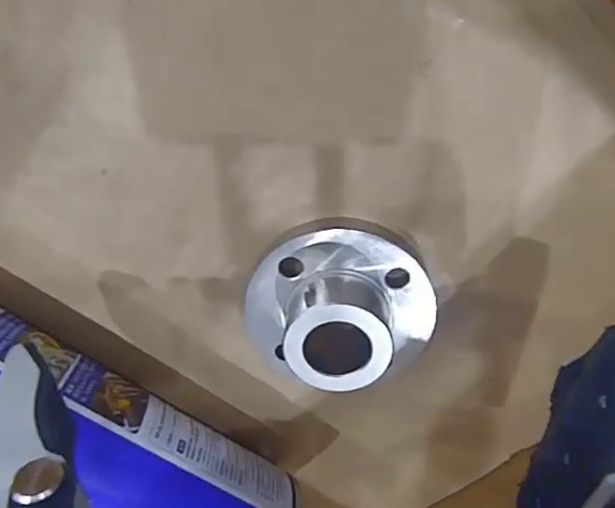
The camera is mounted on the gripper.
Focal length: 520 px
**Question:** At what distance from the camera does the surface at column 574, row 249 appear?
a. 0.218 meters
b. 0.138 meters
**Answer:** b. 0.138 meters

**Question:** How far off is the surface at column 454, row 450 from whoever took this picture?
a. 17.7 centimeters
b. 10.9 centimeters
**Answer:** a. 17.7 centimeters

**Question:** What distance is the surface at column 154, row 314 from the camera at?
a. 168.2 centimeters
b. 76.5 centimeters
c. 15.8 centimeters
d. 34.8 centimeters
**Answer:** c. 15.8 centimeters

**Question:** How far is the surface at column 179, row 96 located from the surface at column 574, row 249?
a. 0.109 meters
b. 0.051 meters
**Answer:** a. 0.109 meters

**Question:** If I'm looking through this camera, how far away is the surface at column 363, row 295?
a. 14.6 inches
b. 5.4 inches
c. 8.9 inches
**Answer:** b. 5.4 inches

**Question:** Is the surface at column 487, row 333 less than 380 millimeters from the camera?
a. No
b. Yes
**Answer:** b. Yes

